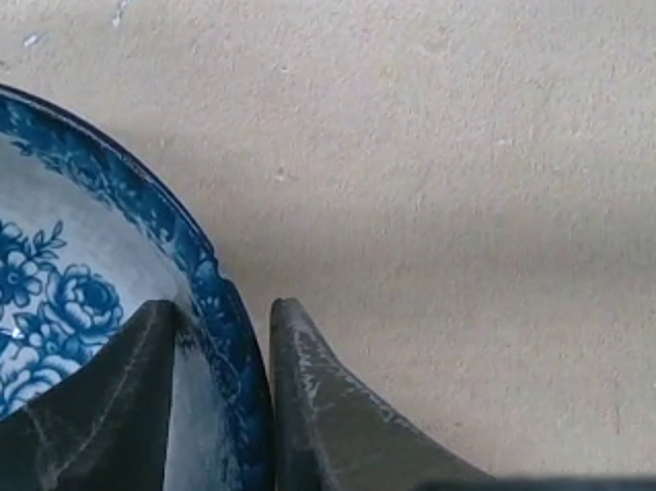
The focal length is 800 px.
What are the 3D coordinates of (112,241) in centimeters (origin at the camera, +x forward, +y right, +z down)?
(14.3, -3.9, -0.1)

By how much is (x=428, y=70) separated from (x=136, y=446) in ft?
0.39

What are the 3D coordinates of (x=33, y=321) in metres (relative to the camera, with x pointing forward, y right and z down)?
(0.159, -0.059, 0.015)

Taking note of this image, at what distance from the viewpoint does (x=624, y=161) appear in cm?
18.9

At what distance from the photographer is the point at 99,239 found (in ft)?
0.48

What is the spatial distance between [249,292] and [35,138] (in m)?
0.07

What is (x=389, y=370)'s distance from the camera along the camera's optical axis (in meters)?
0.18

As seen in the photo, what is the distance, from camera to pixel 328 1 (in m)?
0.18

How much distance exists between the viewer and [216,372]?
12.9 cm

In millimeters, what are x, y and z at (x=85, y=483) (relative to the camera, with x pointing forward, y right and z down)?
(70, -21, 21)

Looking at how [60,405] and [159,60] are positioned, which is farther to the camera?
[159,60]

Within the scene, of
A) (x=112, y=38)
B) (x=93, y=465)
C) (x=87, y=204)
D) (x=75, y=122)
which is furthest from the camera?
(x=112, y=38)

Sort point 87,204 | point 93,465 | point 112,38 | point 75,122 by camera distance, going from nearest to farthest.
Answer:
point 93,465, point 75,122, point 87,204, point 112,38

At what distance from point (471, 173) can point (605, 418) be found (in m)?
0.06

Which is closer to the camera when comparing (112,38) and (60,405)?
(60,405)

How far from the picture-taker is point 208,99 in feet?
0.59

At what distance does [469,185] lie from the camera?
0.607ft

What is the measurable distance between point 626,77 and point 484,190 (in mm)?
43

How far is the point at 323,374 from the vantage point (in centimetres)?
10.6

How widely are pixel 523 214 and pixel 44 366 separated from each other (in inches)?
4.33

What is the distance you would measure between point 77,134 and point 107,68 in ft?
0.21

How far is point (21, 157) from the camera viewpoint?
131 mm

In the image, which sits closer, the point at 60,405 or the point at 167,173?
the point at 60,405
